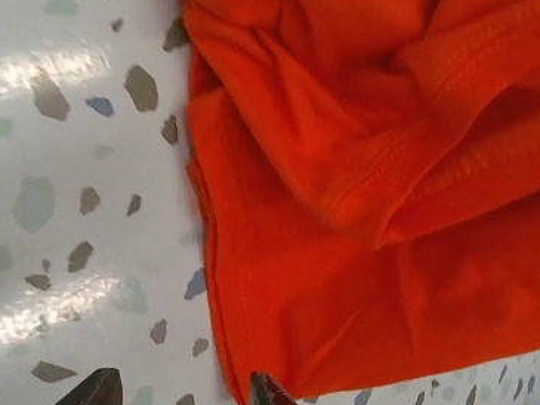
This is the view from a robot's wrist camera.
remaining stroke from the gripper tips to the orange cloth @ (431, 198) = 10 cm
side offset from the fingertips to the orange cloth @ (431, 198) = 9 cm right
